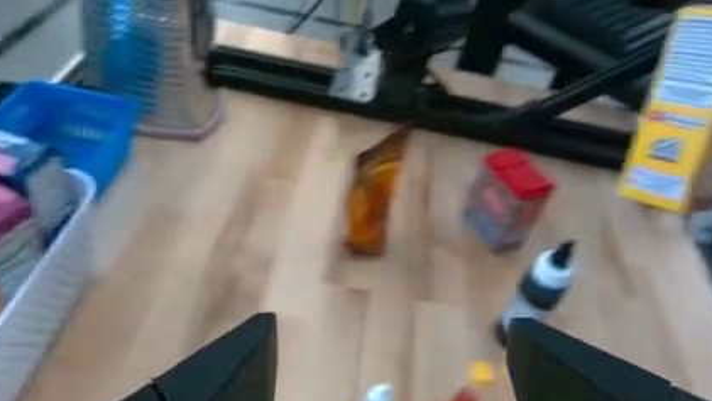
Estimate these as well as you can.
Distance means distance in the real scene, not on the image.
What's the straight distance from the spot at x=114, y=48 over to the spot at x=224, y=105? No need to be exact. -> 14cm.
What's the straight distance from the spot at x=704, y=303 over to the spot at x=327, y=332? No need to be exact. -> 39cm.
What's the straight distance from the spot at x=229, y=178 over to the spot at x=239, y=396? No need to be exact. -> 51cm.
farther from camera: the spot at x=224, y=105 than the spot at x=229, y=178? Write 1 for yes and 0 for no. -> 1
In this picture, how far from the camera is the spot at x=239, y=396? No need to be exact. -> 8cm.
